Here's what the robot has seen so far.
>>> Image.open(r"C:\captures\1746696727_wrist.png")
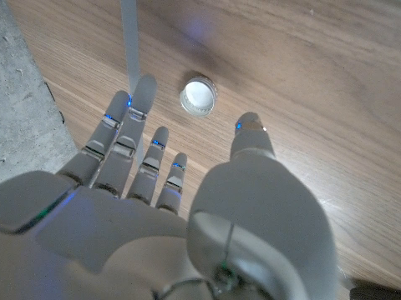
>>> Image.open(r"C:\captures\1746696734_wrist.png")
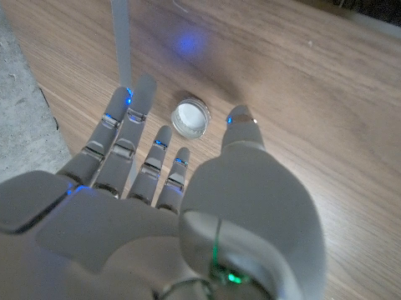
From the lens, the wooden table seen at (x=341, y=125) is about six inches away.
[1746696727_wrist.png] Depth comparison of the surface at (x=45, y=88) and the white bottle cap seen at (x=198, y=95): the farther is the surface at (x=45, y=88).
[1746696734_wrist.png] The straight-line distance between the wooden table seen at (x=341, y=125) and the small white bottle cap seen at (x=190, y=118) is five inches.
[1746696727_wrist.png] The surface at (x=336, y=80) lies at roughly six inches from the camera.
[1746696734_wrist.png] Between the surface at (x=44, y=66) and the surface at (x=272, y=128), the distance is thirteen inches.
